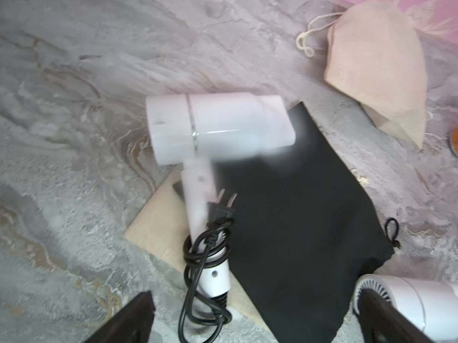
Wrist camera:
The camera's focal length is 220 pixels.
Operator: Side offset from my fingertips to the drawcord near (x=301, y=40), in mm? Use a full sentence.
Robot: With respect to the gripper tips, the lateral displacement of the drawcord near (x=301, y=40) is 74 mm right.
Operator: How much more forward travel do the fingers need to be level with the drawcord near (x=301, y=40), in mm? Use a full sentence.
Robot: The axial distance from the jaws to the drawcord near (x=301, y=40) is 356 mm.
